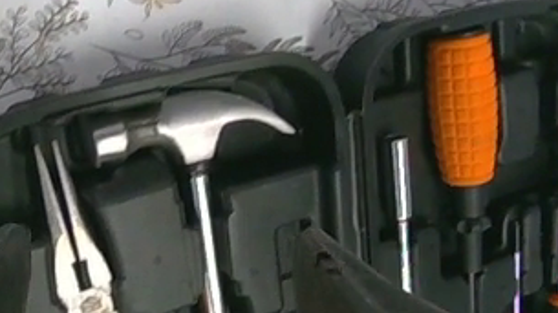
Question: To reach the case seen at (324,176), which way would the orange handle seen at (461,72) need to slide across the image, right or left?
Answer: Left

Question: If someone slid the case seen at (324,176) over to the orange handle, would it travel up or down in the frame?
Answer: Up

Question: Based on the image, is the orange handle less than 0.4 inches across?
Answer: No

